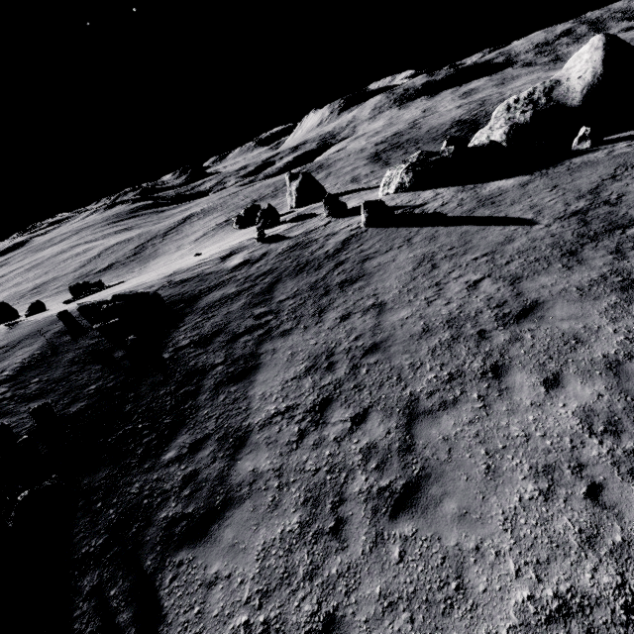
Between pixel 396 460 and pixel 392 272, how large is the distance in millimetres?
7553

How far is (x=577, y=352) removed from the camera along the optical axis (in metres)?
7.07

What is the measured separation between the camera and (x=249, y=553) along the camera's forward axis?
5.69m

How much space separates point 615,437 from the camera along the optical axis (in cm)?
548

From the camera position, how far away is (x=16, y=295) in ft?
194

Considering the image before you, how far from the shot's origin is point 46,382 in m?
11.1

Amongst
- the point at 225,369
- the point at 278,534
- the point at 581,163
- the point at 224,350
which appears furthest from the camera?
the point at 581,163

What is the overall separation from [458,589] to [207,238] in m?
53.1

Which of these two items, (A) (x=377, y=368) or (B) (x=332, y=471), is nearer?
(B) (x=332, y=471)

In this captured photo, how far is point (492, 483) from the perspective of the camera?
17.9 ft

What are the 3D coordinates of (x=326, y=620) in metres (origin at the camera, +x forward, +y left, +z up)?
(4.65, -0.14, -4.45)

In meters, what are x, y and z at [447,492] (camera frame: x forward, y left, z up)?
(5.55, -2.28, -3.08)

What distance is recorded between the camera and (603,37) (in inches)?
923

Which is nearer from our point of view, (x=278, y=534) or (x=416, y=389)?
(x=278, y=534)

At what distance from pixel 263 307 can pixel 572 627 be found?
11.2m

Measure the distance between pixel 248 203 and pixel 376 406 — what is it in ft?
209

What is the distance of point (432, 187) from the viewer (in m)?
21.1

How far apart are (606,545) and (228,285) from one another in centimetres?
1475

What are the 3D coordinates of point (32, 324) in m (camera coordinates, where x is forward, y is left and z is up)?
(15.88, 14.27, -0.37)

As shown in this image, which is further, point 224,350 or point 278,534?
point 224,350

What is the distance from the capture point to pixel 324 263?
14.7 meters

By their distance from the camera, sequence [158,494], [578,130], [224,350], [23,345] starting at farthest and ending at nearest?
[578,130] → [23,345] → [224,350] → [158,494]

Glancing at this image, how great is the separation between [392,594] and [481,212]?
14.6 metres
